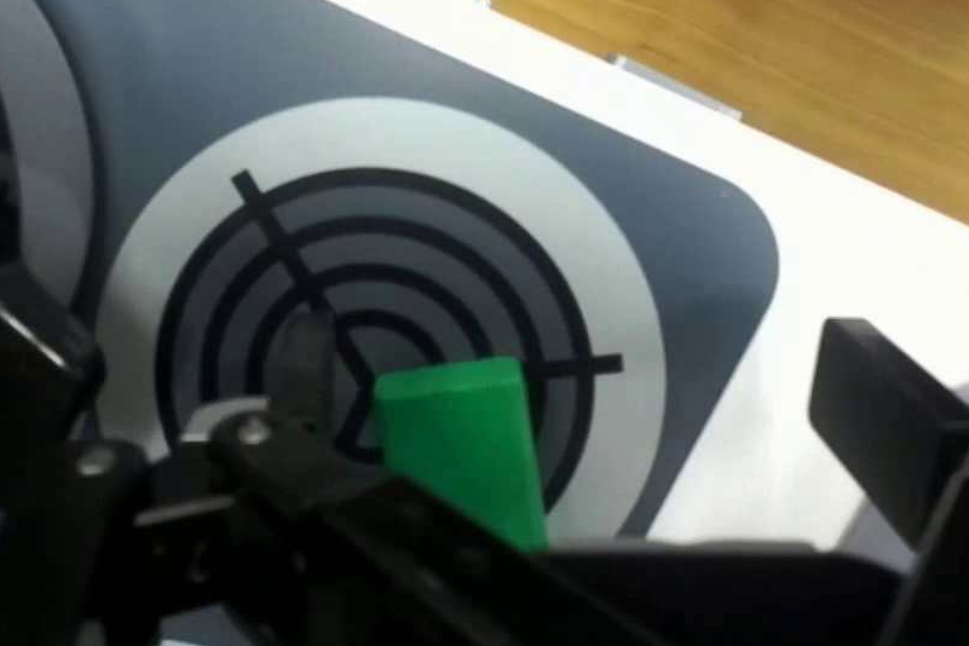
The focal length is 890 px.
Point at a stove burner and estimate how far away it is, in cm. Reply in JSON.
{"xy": [394, 215], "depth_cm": 17.8}
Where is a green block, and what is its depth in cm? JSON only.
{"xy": [454, 425], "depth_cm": 16.7}
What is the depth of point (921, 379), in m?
0.13
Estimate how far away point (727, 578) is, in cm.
9.2
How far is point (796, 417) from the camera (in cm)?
18.1
